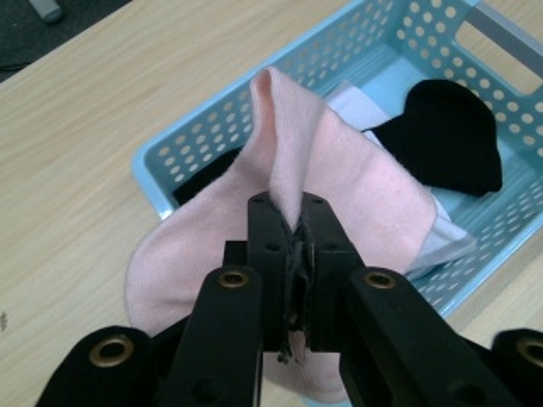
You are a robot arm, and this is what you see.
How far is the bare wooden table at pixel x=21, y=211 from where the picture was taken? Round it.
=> 13 inches
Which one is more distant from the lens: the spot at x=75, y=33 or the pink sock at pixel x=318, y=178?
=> the spot at x=75, y=33
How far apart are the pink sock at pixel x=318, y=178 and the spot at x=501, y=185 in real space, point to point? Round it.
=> 9 inches
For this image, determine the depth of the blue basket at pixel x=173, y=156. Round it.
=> 11 inches
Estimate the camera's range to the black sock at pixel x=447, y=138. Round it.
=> 13 inches
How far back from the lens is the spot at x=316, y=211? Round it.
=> 4 inches
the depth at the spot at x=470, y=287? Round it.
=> 9 inches
